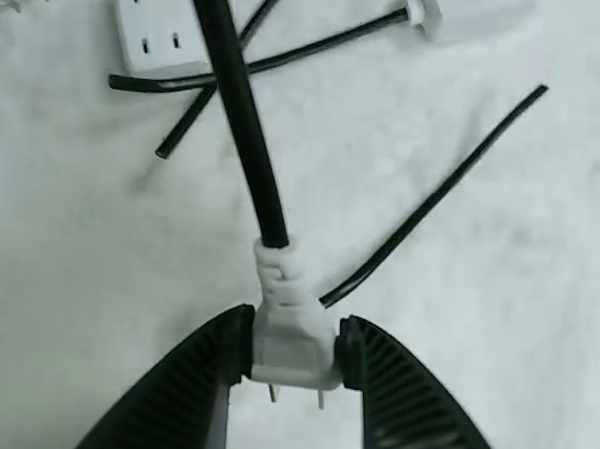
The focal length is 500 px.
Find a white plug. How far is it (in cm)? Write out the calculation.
Pixel: (448, 21)
Edges: (409, 21), (520, 21)
Size in pixels = 520 − 409 = 111 px
True size ≈ 4.7 cm
Distance from the camera = focal length × true size ÷ size in pixels = 500 × 4.7 ÷ 111 = 21.2 cm
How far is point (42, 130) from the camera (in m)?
0.21
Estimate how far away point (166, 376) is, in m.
0.11
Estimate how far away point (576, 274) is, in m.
0.20
